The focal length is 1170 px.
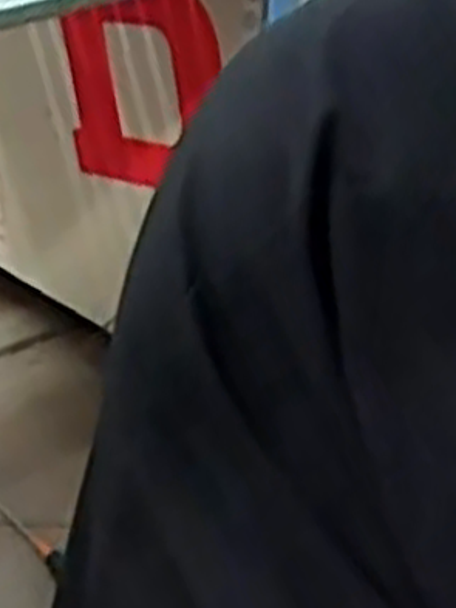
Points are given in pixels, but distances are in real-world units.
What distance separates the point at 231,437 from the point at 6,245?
0.841 metres

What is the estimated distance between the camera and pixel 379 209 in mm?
206

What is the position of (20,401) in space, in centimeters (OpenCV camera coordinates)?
(-18.7, 8.8, 106.6)

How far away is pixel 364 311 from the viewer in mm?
207

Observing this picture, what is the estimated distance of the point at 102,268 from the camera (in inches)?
37.54

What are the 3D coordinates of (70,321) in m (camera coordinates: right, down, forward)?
(-0.154, 0.017, 1.148)

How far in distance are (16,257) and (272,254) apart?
847 mm

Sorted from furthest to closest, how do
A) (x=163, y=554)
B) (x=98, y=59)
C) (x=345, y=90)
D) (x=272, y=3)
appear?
(x=98, y=59) > (x=272, y=3) > (x=163, y=554) > (x=345, y=90)

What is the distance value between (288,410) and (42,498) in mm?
738

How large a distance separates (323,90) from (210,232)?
0.036 meters

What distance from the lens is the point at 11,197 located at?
1008 mm

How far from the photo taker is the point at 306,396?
0.214m

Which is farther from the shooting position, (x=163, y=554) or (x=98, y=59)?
(x=98, y=59)

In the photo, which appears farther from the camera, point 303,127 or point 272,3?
point 272,3

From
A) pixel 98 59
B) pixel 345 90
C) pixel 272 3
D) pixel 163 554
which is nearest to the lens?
pixel 345 90

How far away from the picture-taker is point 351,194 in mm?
210

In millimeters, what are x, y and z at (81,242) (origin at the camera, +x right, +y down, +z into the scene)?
(-120, -50, 961)

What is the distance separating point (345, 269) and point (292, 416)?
0.029m

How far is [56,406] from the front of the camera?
1.062 m

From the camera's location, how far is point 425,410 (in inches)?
7.99

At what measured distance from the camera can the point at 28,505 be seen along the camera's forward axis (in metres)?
0.919
